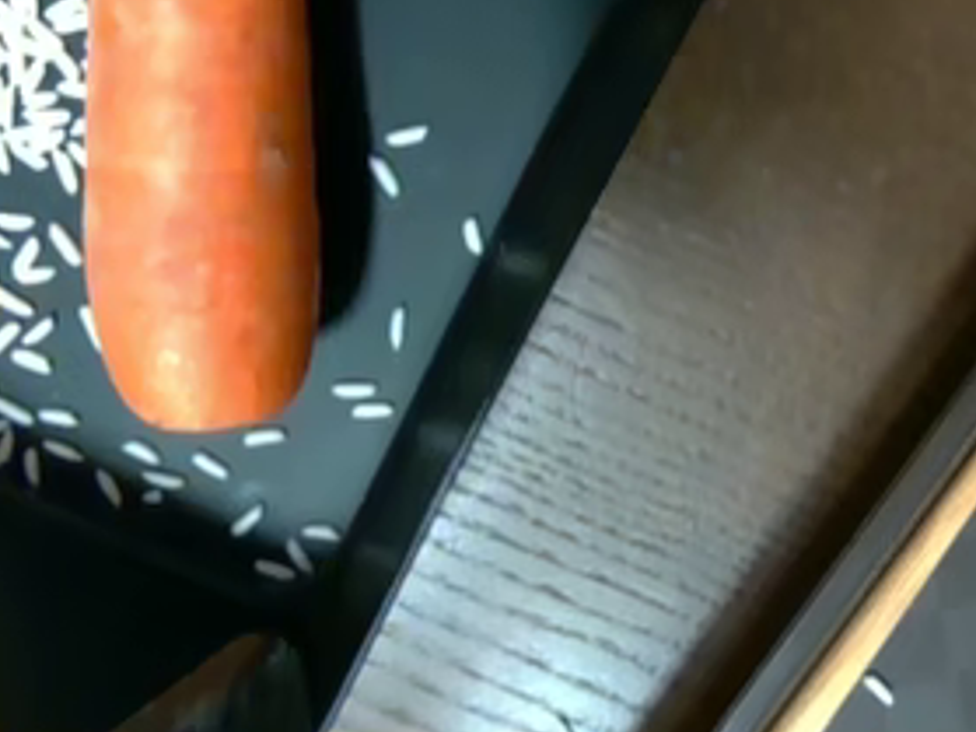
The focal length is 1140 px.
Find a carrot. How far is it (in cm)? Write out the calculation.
Pixel: (201, 75)
Edges: (93, 44), (306, 41)
Apparent span = √((306 - 93)² + (44 - 41)²) = 213 px
Physical span ≈ 2.6 cm
Depth = focal length × physical span / apparent span = 1140 × 2.6 / 213 = 13.9 cm
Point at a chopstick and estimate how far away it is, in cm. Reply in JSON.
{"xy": [806, 712], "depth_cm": 19.4}
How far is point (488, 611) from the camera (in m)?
0.194
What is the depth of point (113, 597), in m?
0.178
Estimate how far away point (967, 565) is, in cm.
18.9
